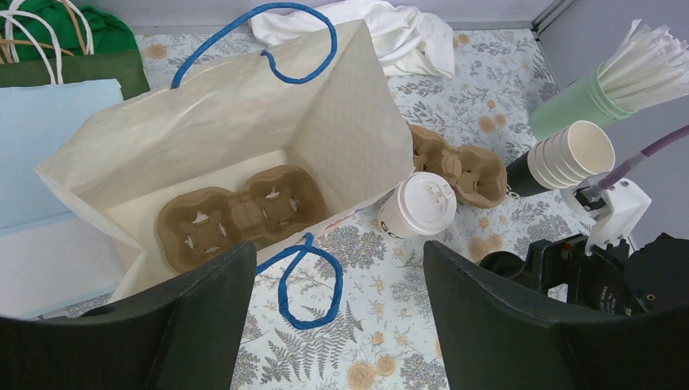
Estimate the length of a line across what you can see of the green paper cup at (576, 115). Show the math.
Physical size ≈ 14.4 cm
Edges: (539, 140), (606, 96)
Size in the image = sqrt((606 - 539)^2 + (140 - 96)^2) = 80 px
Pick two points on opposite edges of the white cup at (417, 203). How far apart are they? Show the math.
Physical size ≈ 8.5 cm
Edges: (417, 172), (417, 235)
Size in the image = 235 - 172 = 63 px
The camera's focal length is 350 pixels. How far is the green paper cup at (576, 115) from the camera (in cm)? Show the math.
Distance = focal length * physical size / size in the image = 350 * 14.4 / 80 = 63.0 cm
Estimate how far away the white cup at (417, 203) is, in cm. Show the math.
Distance = focal length * physical size / size in the image = 350 * 8.5 / 63 = 47.2 cm
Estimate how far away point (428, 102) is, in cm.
68.4
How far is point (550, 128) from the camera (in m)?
0.709
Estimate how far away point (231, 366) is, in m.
0.116
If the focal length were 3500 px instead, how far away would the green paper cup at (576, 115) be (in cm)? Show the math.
Distance = focal length * physical size / size in the image = 3500 * 14.4 / 80 = 630.0 cm
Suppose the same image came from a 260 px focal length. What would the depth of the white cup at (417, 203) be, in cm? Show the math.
Distance = focal length * physical size / size in the image = 260 * 8.5 / 63 = 35.1 cm
